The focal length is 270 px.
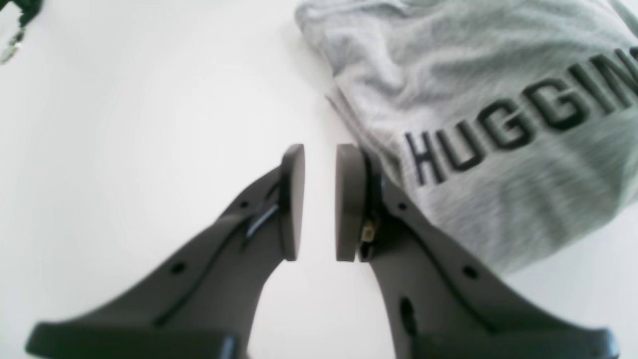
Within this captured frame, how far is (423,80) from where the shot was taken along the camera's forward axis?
0.209 meters

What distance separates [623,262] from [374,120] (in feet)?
0.606

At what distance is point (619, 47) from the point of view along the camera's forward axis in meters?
0.158

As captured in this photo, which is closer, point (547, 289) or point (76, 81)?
point (547, 289)

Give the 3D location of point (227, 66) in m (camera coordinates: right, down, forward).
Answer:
(-0.100, -0.119, 0.277)

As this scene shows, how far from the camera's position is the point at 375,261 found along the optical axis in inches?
3.79

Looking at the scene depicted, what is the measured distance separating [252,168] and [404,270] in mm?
182

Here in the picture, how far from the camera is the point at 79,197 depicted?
0.255 metres

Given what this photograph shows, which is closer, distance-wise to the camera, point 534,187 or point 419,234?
point 419,234

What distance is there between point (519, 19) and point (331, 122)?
0.154 m

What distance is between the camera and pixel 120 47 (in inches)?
12.47

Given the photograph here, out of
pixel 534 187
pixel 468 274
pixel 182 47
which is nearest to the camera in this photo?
pixel 468 274

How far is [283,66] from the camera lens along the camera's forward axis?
0.874 feet

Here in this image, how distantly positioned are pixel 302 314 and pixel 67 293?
8.06 inches

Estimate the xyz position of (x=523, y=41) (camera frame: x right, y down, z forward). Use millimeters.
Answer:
(134, -95, 180)

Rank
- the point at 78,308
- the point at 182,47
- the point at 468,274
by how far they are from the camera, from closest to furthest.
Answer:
the point at 468,274
the point at 78,308
the point at 182,47

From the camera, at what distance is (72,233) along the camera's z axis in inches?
9.58

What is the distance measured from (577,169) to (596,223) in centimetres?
3.0

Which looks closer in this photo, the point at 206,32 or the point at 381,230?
the point at 381,230

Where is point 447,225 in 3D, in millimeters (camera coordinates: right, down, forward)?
(71, 24, 155)

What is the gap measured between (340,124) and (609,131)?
6.64 inches

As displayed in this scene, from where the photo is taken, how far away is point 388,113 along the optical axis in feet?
0.698

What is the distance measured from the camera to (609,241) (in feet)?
0.556
